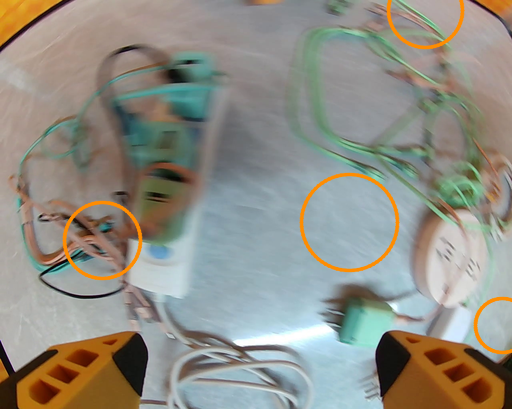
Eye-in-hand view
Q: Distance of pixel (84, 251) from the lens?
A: Pixel (84, 251) sits about 21.4 centimetres away.
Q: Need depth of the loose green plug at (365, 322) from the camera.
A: It's 20.4 centimetres away.
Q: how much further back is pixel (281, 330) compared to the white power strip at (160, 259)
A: Something like 3.3 centimetres.
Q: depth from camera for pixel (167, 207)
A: Its depth is about 15.4 centimetres.
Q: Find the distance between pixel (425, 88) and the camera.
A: 23.2 centimetres or so.
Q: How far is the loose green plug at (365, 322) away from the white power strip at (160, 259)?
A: Approximately 18.1 centimetres.
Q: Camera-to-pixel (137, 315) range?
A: 22.8 centimetres from the camera.
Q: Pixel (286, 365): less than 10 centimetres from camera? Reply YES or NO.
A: NO.
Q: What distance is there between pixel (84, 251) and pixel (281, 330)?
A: 20.2 centimetres or so.
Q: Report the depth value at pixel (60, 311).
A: Roughly 22.7 centimetres.
